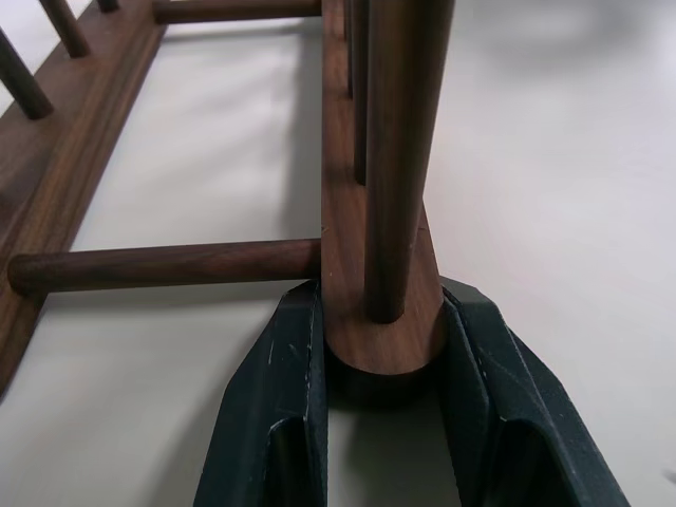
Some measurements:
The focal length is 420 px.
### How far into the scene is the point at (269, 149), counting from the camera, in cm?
14.5

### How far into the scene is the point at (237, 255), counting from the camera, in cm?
9.7

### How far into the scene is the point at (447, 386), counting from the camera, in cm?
7.8

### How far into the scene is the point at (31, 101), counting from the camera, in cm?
13.0

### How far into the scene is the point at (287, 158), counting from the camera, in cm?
14.1

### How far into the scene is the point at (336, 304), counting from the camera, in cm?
8.3

